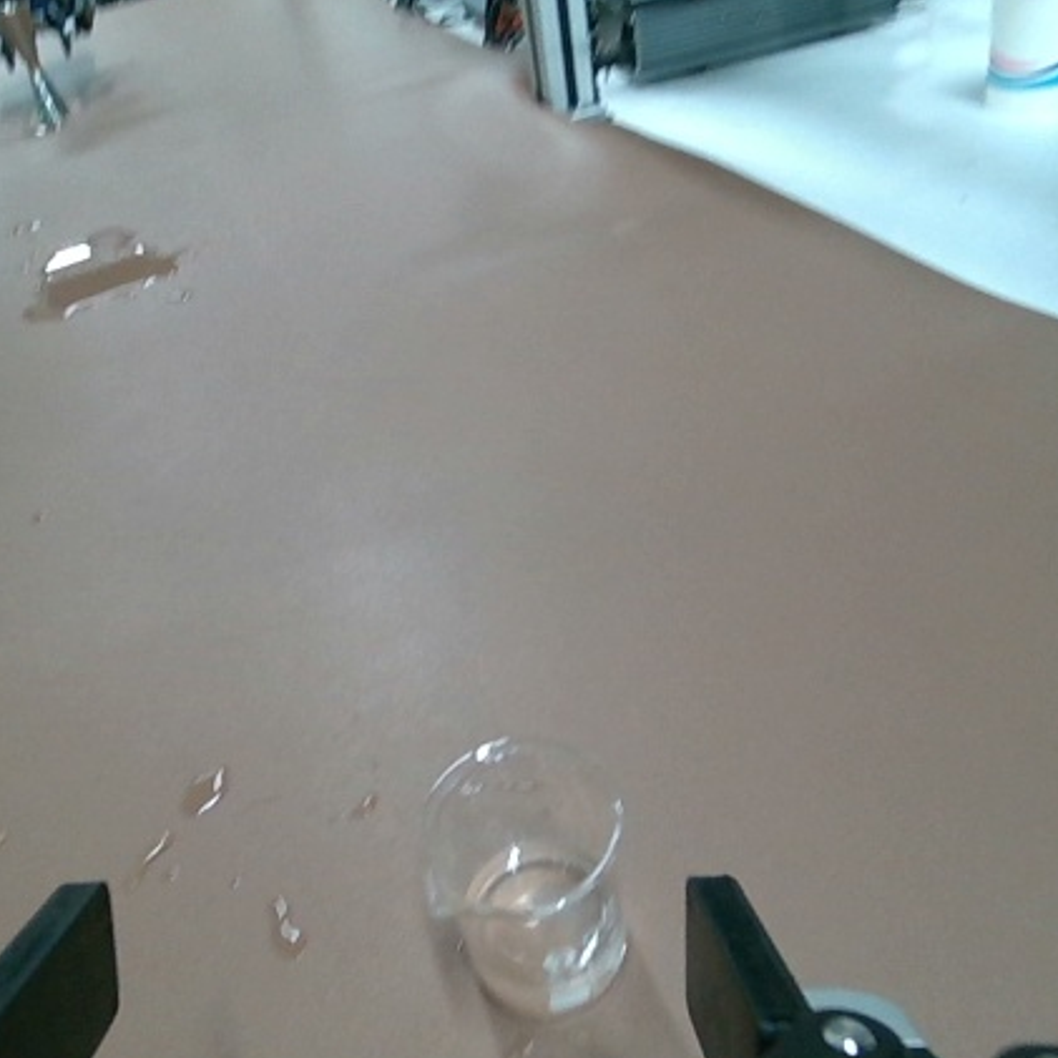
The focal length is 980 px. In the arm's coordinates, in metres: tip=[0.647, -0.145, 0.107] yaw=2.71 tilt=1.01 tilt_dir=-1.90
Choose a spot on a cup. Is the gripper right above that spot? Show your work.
Cup: pixel (521, 820)
Spot straight below the gripper: below the picture
Error right in the picture ≈ 0.009 m
Error up in the picture ≈ 0.092 m
Picture right, in the arm's axes = (cos(yaw), sin(yaw)) = (cos(2.71), sin(2.71)) = (-0.908, 0.418)
Picture up, in the arm's axes = (-sin(yaw), cos(yaw)) = (-0.418, -0.908)
Move = error right · picture right + error up · picture up = 0.009 · (-0.908, 0.418) + 0.092 · (-0.418, -0.908) = (-0.047, -0.080) m
Target = tip + move = (0.647, -0.145) + (-0.047, -0.080) = (0.600, -0.225) m
Distance to move = √((-0.047)² + (-0.080)²) = 0.093 m
Lined up (within 0.02 m)? 0.093 ≥ 0.02, so no
